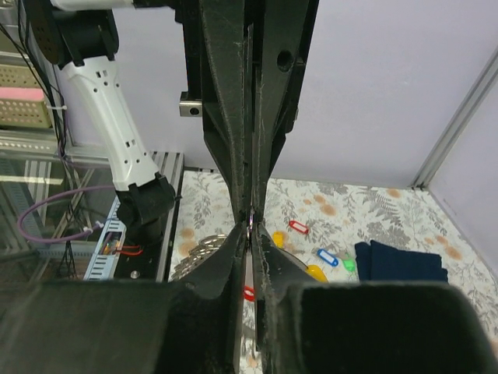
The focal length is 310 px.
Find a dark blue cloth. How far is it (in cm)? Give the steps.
Location: (381, 261)
Edges: (356, 260), (441, 262)
Size in the image = sqrt((441 - 356)**2 + (262 - 260)**2) = 85 px
Actual size ~ 17.3 cm
Distance from the camera = focal length * actual size / size in the image = 310 * 17.3 / 85 = 63.1 cm
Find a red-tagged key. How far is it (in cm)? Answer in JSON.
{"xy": [298, 226], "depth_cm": 68.7}
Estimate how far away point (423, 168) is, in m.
0.920
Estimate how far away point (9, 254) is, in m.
0.563
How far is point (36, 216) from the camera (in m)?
0.604
